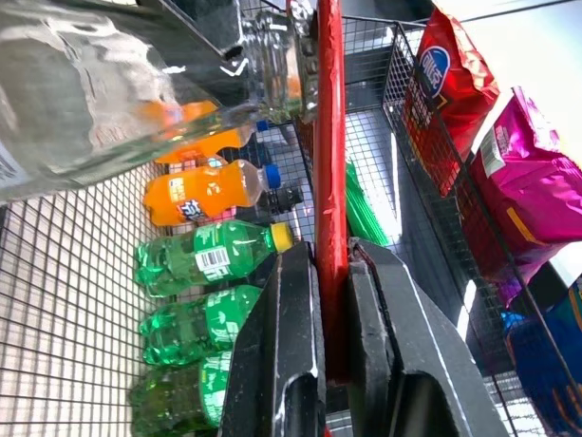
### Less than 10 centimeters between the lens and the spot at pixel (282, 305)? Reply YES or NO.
YES

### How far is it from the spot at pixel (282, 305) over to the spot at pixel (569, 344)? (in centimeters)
The distance is about 33.8 centimeters.

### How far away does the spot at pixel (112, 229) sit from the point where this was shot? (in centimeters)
Roughly 35.0 centimeters from the viewpoint.

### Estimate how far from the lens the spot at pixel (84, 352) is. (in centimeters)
Depth: 26.9 centimeters.

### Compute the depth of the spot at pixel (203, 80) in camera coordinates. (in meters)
Its depth is about 0.101 meters.

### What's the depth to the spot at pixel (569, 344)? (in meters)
I'd estimate 0.302 meters.

